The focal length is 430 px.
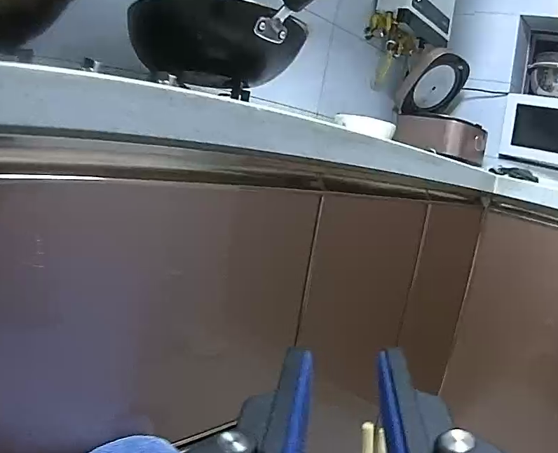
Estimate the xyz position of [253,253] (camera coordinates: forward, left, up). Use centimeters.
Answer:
(46.8, 2.8, -3.0)

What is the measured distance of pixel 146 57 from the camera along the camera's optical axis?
0.65 meters

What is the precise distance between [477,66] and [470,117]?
21.1 cm

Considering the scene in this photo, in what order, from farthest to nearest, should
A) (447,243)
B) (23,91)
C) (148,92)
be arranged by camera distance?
(447,243) > (148,92) > (23,91)

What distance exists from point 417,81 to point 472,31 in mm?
408

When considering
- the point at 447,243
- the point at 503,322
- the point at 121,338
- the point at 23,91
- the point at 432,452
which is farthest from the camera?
the point at 503,322

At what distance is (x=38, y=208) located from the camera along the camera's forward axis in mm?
299

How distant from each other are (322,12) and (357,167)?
0.87 meters

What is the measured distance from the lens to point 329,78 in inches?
50.59

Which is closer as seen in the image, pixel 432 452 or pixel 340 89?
pixel 432 452

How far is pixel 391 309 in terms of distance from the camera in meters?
0.72

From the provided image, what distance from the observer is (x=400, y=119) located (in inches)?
55.76

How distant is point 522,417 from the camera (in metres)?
0.85

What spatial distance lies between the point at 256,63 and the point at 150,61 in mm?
176

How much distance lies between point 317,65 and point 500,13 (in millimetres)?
831

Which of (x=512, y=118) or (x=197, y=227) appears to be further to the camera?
(x=512, y=118)

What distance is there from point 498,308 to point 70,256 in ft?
3.03

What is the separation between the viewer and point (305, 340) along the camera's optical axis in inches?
22.48

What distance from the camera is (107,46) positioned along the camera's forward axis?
2.683 ft

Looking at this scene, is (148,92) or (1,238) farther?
(148,92)

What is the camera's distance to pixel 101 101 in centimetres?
30.6

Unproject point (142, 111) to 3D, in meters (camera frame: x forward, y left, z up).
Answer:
(0.333, 0.114, 0.094)

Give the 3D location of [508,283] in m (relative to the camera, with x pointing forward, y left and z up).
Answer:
(0.896, -0.533, -0.133)
